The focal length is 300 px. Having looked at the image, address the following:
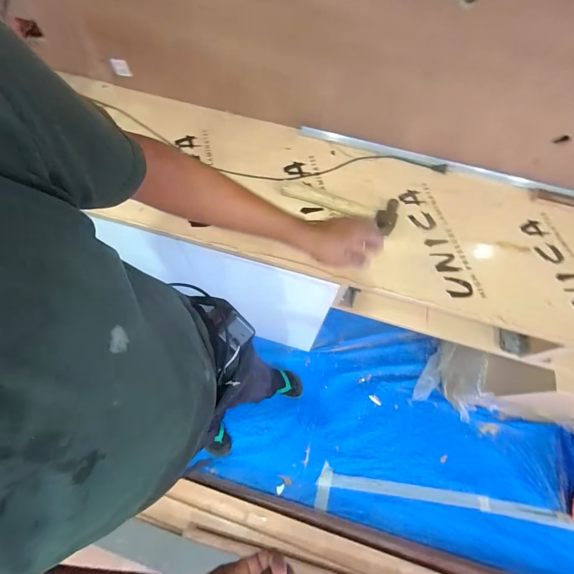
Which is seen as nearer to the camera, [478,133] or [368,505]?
[478,133]

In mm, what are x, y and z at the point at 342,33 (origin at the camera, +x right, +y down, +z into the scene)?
(113, -519, 617)

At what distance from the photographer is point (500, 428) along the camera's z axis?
1330mm

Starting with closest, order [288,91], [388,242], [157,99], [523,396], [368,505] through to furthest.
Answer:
[388,242] < [288,91] < [157,99] < [523,396] < [368,505]

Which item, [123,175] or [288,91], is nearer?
[123,175]

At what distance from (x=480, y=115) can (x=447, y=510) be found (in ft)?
4.612

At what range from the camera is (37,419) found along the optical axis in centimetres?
18.1

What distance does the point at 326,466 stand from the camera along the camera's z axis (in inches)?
49.54

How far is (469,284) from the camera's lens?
2.172ft

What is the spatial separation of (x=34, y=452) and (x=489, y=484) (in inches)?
64.13

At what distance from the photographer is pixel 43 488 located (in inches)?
8.14

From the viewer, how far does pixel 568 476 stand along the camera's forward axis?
4.217ft

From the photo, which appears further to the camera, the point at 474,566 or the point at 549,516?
the point at 549,516

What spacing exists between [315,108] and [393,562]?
4.794 feet

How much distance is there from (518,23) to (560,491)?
168.0 centimetres

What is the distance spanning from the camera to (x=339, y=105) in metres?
0.752

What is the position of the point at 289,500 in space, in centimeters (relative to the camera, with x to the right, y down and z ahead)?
(1.0, 84.3, 119.0)

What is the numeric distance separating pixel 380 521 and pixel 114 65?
1757mm

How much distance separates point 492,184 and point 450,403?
101.8 centimetres

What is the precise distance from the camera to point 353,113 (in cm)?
75.5

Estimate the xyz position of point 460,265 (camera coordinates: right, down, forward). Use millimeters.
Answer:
(389, -48, 678)

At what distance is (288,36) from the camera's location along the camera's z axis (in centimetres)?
65.7

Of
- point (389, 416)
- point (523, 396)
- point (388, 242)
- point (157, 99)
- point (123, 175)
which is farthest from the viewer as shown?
point (389, 416)
